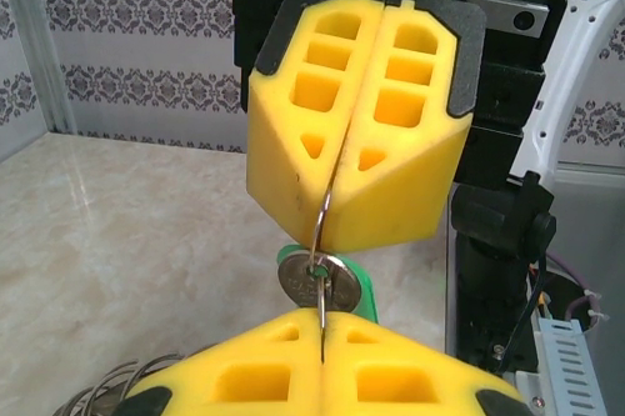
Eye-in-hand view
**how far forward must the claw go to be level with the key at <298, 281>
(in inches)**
That'd be 0.6 inches.

